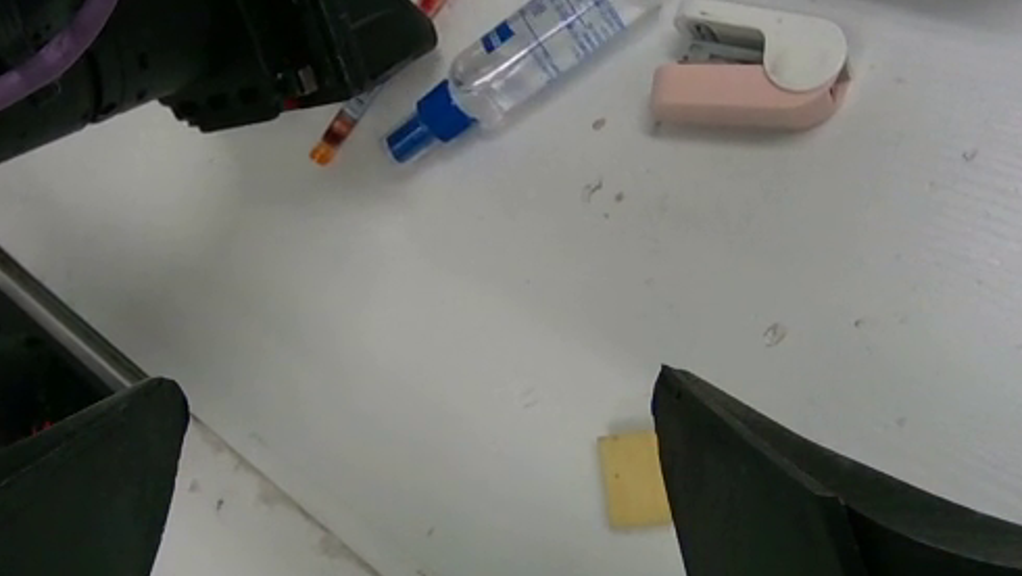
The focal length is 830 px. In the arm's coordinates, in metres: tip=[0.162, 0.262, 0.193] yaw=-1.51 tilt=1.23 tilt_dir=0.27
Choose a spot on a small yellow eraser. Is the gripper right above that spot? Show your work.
Small yellow eraser: at (630, 458)
Spot straight below the gripper: (682, 459)
Offset right in the picture ≈ -0.015 m
Offset up in the picture ≈ 0.001 m
Picture right, in the arm's axes = (cos(yaw), sin(yaw)) = (cos(-1.51), sin(-1.51)) = (0.061, -0.998)
Picture up, in the arm's axes = (-sin(yaw), cos(yaw)) = (0.998, 0.061)
Move = offset right · picture right + offset up · picture up = -0.015 · (0.061, -0.998) + 0.001 · (0.998, 0.061) = (0.000, 0.015) m
New position = tip + move = (0.162, 0.262) + (0.000, 0.015) = (0.162, 0.277) m
Length of the move = √(0.000² + 0.015²) = 0.015 m
Lined up (within 0.02 m)? 0.015 < 0.02, so yes
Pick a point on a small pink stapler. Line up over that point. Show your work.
Small pink stapler: at (764, 69)
Spot straight below the gripper: (682, 459)
Offset right in the picture ≈ 0.049 m
Offset up in the picture ≈ 0.123 m
Picture right, in the arm's axes = (cos(yaw), sin(yaw)) = (cos(-1.51), sin(-1.51)) = (0.061, -0.998)
Picture up, in the arm's axes = (-sin(yaw), cos(yaw)) = (0.998, 0.061)
Move = offset right · picture right + offset up · picture up = 0.049 · (0.061, -0.998) + 0.123 · (0.998, 0.061) = (0.126, -0.041) m
New position = tip + move = (0.162, 0.262) + (0.126, -0.041) = (0.288, 0.221) m
Length of the move = √(0.126² + (-0.041)²) = 0.133 m
Already lined up (within 0.02 m)? 0.133 ≥ 0.02, so no
